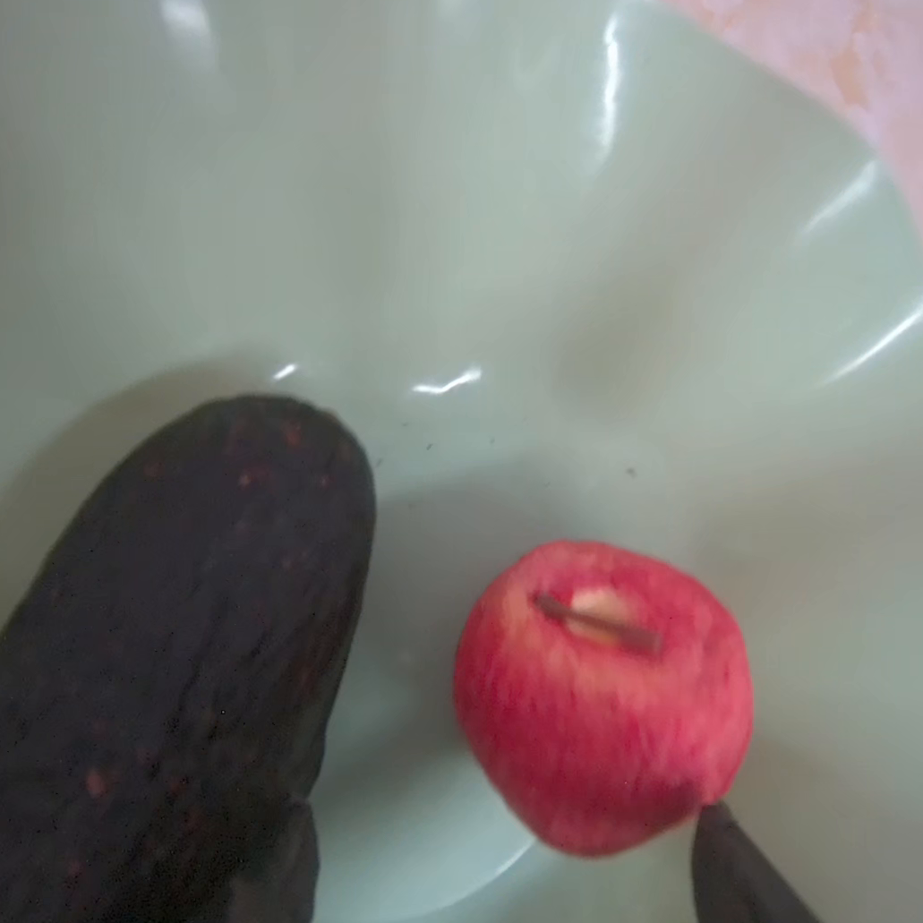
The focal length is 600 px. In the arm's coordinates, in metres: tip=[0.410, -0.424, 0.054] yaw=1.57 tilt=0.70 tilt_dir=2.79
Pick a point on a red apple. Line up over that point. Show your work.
Red apple: pixel (602, 695)
Going straight down, the gripper lands at: (454, 787)
Error right in the picture ≈ 0.014 m
Error up in the picture ≈ 0.021 m
Picture right, in the arm's axes = (cos(yaw), sin(yaw)) = (cos(1.57), sin(1.57)) = (0.001, 1.000)
Picture up, in the arm's axes = (-sin(yaw), cos(yaw)) = (-1.000, 0.001)
Move = error right × picture right + error up × picture up = 0.014 × (0.001, 1.000) + 0.021 × (-1.000, 0.001) = (-0.021, 0.014) m
Target = tip + move = (0.410, -0.424) + (-0.021, 0.014) = (0.389, -0.410) m
Distance to move = √((-0.021)² + 0.014²) = 0.025 m
Lined up before moving (within 0.02 m)? 0.025 ≥ 0.02, so no
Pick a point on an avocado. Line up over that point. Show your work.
Avocado: pixel (148, 686)
Going straight down, the gripper lands at: (454, 787)
Error right in the picture ≈ -0.050 m
Error up in the picture ≈ 0.024 m
Picture right, in the arm's axes = (cos(yaw), sin(yaw)) = (cos(1.57), sin(1.57)) = (0.001, 1.000)
Picture up, in the arm's axes = (-sin(yaw), cos(yaw)) = (-1.000, 0.001)
Move = error right × picture right + error up × picture up = -0.050 × (0.001, 1.000) + 0.024 × (-1.000, 0.001) = (-0.024, -0.050) m
Target = tip + move = (0.410, -0.424) + (-0.024, -0.050) = (0.386, -0.474) m
Distance to move = √((-0.024)² + (-0.050)²) = 0.055 m
Lined up before moving (within 0.02 m)? 0.055 ≥ 0.02, so no
